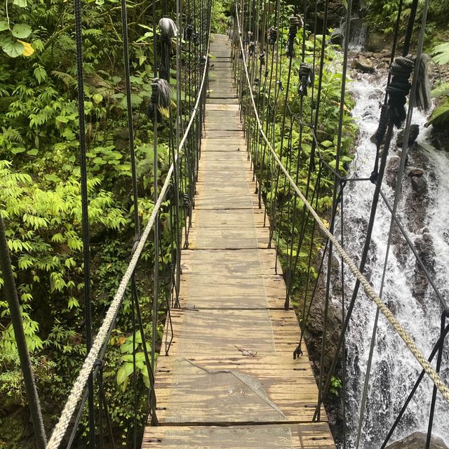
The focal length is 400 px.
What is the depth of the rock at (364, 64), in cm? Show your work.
Edge pixels: (353, 59), (374, 71)
True size ≈ 35.5 cm
Size in the image = √((374 - 353)² + (71 - 59)²) = 24 px
Distance from the camera = focal length × true size / size in the image = 400 × 35.5 / 24 = 591.7 cm
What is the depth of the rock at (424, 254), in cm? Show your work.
Edge pixels: (421, 235), (432, 272)
True size ≈ 37.2 cm
Size in the image = √((432 - 421)² + (272 - 235)²) = 39 px
Distance from the camera = focal length × true size / size in the image = 400 × 37.2 / 39 = 381.5 cm
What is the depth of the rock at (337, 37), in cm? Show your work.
Edge pixels: (337, 28), (337, 45)
True size ≈ 31.5 cm
Size in the image = 45 - 28 = 17 px
Distance from the camera = focal length × true size / size in the image = 400 × 31.5 / 17 = 741.2 cm
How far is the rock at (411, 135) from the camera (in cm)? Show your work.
Edge pixels: (411, 124), (411, 146)
True size ≈ 21.5 cm
Size in the image = 146 - 124 = 22 px
Distance from the camera = focal length × true size / size in the image = 400 × 21.5 / 22 = 390.9 cm
